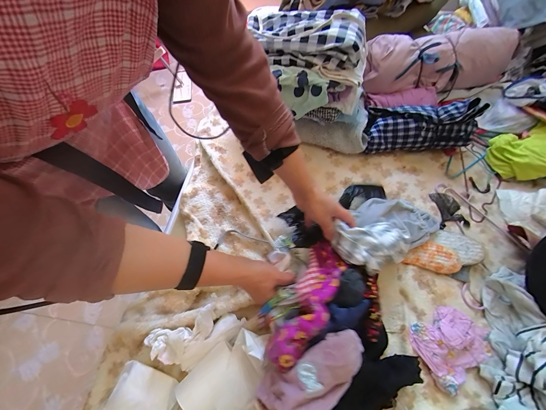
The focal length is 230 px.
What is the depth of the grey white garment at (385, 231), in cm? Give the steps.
Edges: (347, 262), (416, 207)
Real size ≈ 19.0 cm
Size in the image = √((416 − 347)² + (262 − 207)²) = 88 px
Depth = focal length × real size / size in the image = 230 × 19.0 / 88 = 49.7 cm
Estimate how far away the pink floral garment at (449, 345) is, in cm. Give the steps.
Edges: (409, 328), (466, 377)
Real size ≈ 14.0 cm
Size in the image = √((466 − 409)² + (377 − 328)²) = 75 px
Depth = focal length × real size / size in the image = 230 × 14.0 / 75 = 42.9 cm
